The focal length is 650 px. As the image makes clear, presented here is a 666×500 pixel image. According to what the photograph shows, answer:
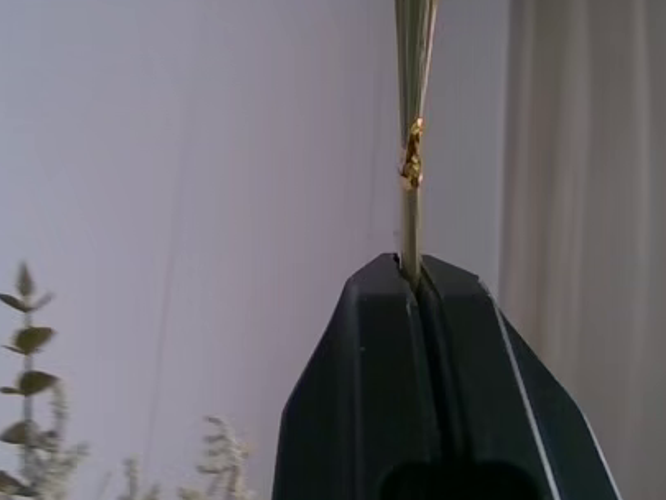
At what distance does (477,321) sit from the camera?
0.240 ft

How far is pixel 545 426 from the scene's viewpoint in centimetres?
6.4

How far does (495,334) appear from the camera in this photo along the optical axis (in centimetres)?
7.2

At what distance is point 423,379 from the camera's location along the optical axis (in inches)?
2.67

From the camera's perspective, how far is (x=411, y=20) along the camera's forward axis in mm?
86

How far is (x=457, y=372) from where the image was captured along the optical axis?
67mm
